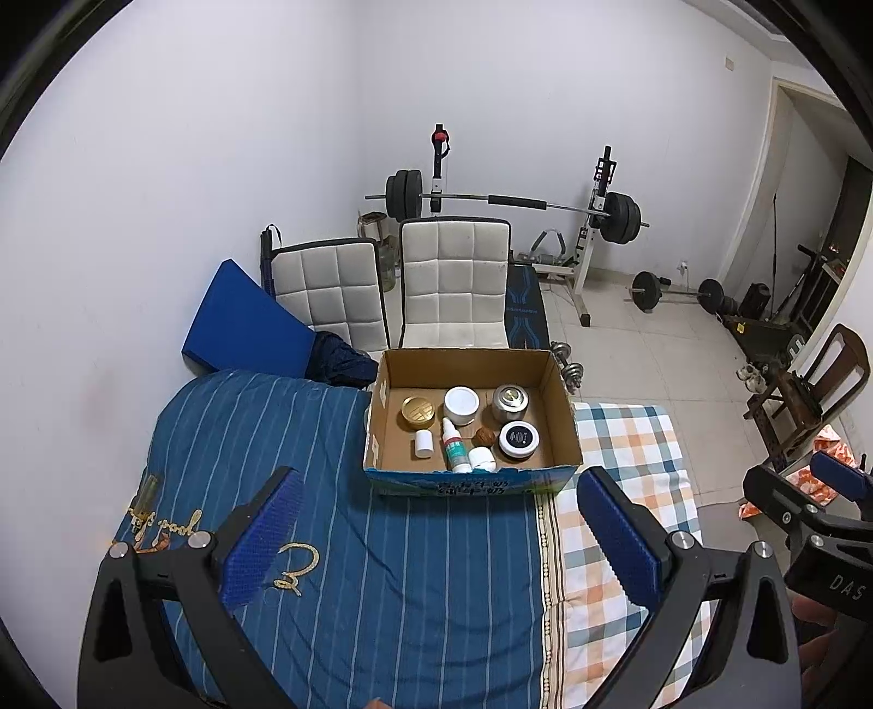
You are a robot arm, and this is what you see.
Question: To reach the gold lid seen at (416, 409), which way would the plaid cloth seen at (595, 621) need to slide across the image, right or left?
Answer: left

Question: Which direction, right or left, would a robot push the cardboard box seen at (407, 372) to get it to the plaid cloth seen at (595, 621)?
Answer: right

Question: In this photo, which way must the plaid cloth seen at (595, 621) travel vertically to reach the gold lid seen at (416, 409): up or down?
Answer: up

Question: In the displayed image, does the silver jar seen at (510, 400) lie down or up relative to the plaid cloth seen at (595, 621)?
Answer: up

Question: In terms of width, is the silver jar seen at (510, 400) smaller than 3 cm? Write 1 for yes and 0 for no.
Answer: 0

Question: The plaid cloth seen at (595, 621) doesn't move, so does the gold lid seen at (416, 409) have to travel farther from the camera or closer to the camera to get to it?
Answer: closer

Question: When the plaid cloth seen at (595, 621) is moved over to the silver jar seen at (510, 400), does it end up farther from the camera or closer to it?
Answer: farther

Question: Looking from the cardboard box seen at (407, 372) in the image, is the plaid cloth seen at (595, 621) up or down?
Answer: down

